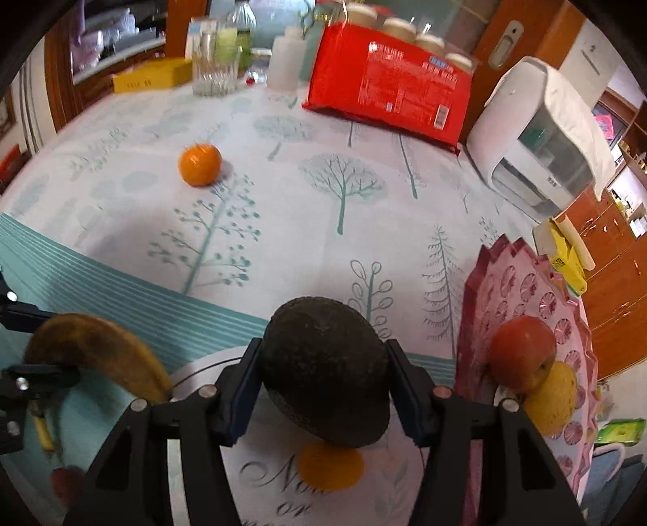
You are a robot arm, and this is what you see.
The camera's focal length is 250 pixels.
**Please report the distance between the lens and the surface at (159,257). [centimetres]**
15.3 cm.

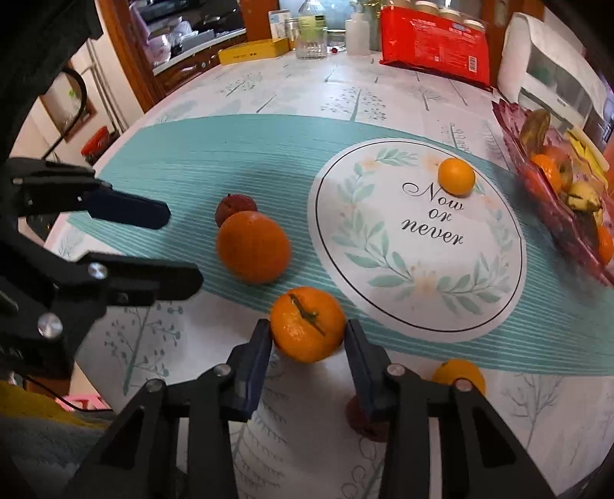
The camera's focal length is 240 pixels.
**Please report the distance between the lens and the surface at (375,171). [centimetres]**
19.2 cm.

